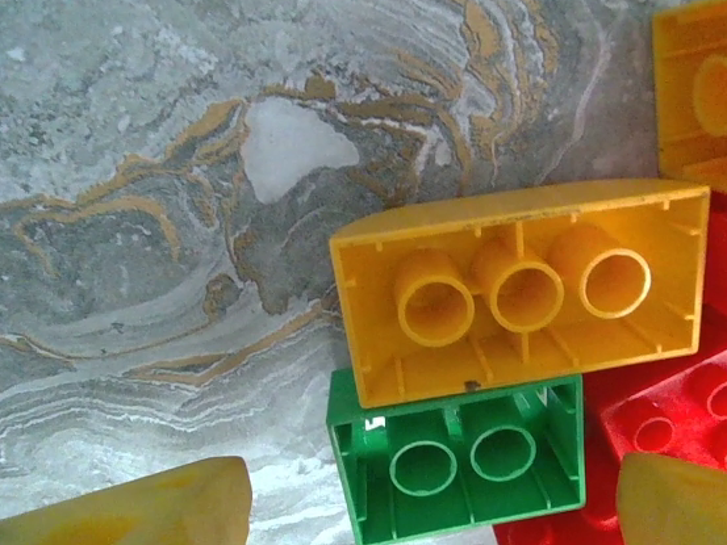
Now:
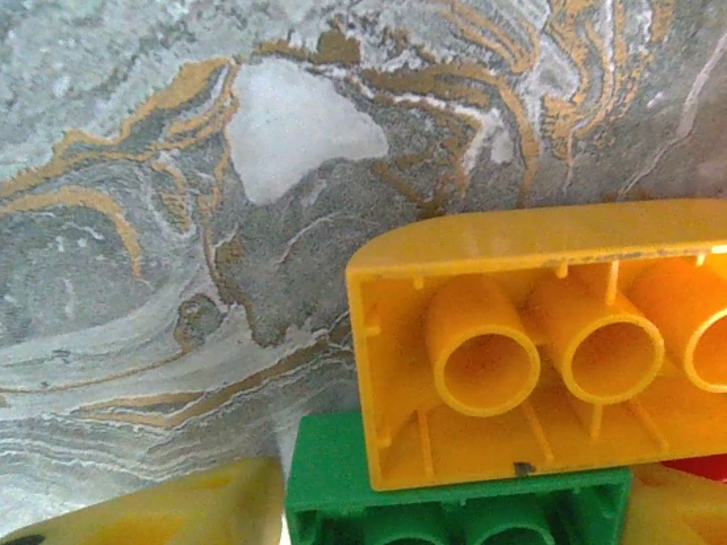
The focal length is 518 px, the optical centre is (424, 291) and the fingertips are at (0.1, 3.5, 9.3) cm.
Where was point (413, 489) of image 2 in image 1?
[392, 405]
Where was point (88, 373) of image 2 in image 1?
[137, 341]
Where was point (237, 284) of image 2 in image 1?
[250, 265]
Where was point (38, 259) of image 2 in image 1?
[102, 251]
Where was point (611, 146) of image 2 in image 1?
[525, 149]
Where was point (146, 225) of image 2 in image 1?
[182, 222]
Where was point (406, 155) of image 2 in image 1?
[373, 162]
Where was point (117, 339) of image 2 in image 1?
[160, 312]
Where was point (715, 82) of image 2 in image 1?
[596, 99]
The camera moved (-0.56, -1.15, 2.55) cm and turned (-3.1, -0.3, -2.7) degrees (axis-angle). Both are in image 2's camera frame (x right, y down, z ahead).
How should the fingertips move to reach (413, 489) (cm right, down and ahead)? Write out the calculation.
In image 1: (392, 405)
Lens distortion: small
Without the rotation = (392, 405) rotated by (3.1, 0.3, 2.7) degrees = (390, 374)
Shift in y = 374 - 489 = -115 px
Pixels from centre = 374 - 291 = 83 px
Depth = (focal length * move down - pixels from centre * move ahead) / shift = (518 * (-1.15) - 83 * 2.55) / (-115) = (-595.7 - 211.65) / (-115) = -807.35 / (-115) = 7.0 cm
Right of the camera = (x - centre x) * depth / focal length = (413 - 424) * 7.0 / 518 = -0.1 cm
Down from the camera = (y - centre y) * depth / focal length = (489 - 291) * 7.0 / 518 = 2.7 cm
From the fingertips = (right, down, depth) - fingertips = (-0.1, 2.7, 7.0) - (0.1, 3.5, 9.3) = (-0.2, -0.8, -2.3) cm
Between the fingers? maybe
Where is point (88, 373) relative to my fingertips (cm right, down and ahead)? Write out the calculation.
In image 1: (137, 341)
Lens distortion: small
Without the rotation = (137, 341) rotated by (3.1, 0.3, 2.7) degrees = (140, 299)
Shift in y = 299 - 373 = -74 px
Pixels from centre = 299 - 291 = 8 px
Depth = (focal length * move down - pixels from centre * move ahead) / shift = (518 * (-1.15) - 8 * 2.55) / (-74) = (-595.7 - 20.4) / (-74) = -616.1 / (-74) = 8.3 cm
Right of the camera = (x - centre x) * depth / focal length = (88 - 424) * 8.3 / 518 = -5.4 cm
Down from the camera = (y - centre y) * depth / focal length = (373 - 291) * 8.3 / 518 = 1.3 cm
From the fingertips = (right, down, depth) - fingertips = (-5.4, 1.3, 8.3) - (0.1, 3.5, 9.3) = (-5.5, -2.2, -1.0) cm
Between the fingers? no
